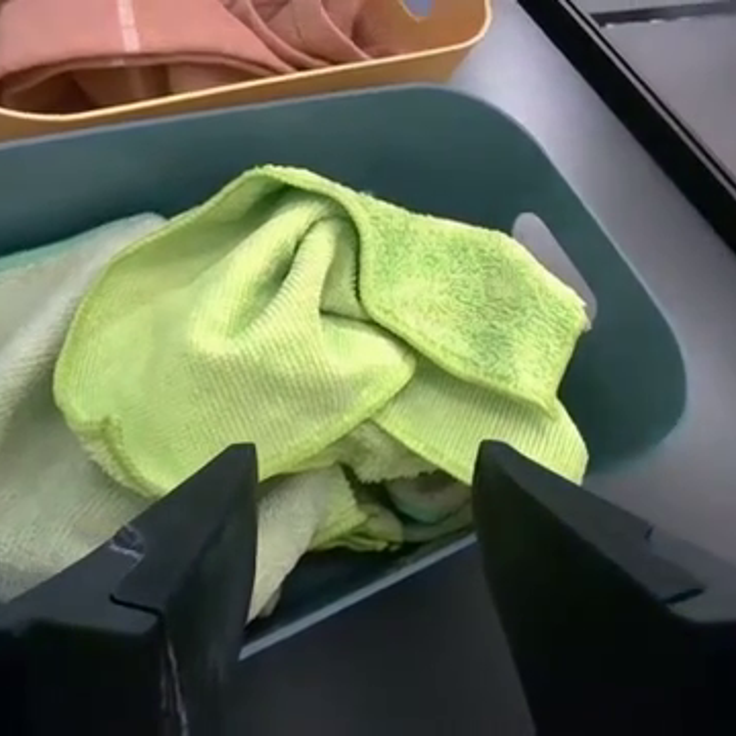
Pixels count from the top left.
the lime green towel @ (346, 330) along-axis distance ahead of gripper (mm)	116
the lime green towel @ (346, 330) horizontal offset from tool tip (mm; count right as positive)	-2
